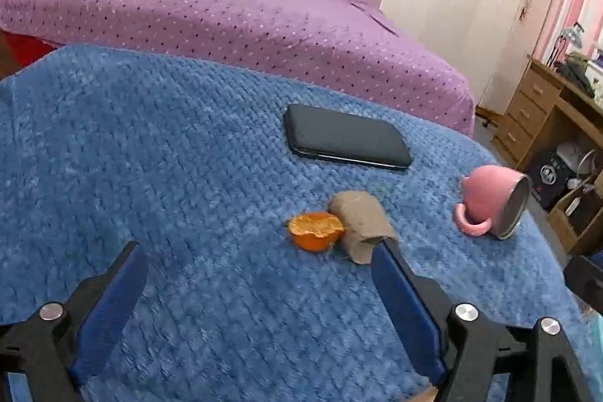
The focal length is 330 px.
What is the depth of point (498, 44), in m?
2.051
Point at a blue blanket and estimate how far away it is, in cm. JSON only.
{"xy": [259, 351], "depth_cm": 17.1}
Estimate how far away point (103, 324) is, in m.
0.076
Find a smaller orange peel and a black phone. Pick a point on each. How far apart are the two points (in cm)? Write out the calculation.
Smaller orange peel: at (315, 233), depth ≈ 23.5 cm
Black phone: at (318, 134), depth ≈ 35.2 cm
Difference across the image ≈ 8.4 cm
Depth difference = 35.2 - 23.5 = 11.7 cm
Total distance = sqrt(difference across the image^2 + depth difference^2) = sqrt(8.4^2 + 11.7^2) = 14.4 cm
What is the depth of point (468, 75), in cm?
224.0
